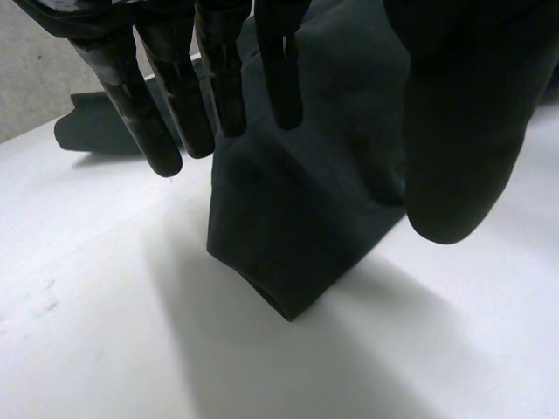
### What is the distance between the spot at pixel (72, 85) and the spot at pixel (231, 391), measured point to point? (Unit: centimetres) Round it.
It comes to 70 centimetres.

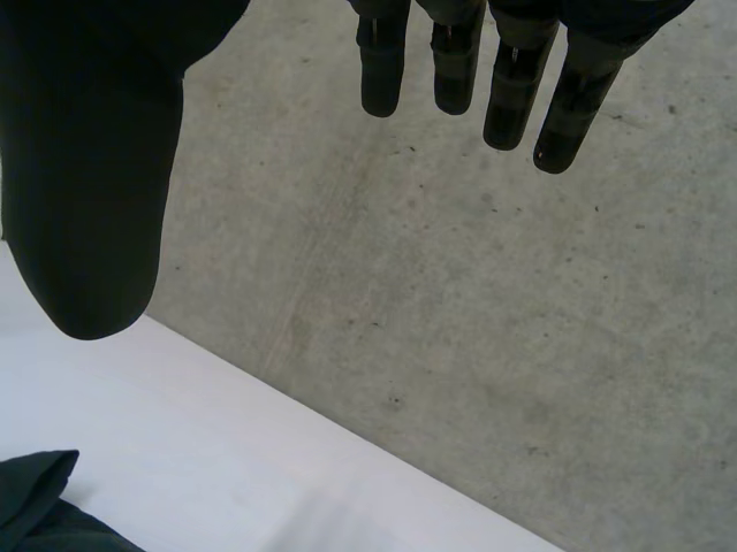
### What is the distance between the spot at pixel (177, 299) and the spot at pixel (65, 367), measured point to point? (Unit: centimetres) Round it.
It comes to 24 centimetres.

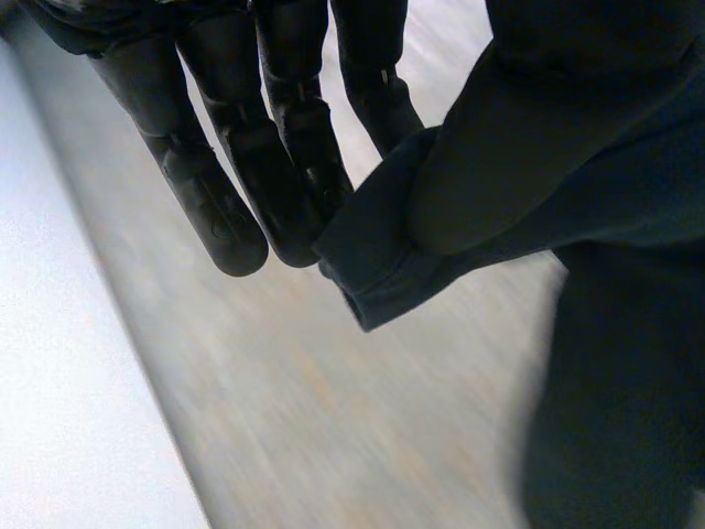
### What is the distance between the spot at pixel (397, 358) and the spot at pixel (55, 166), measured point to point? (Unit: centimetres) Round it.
It comes to 78 centimetres.

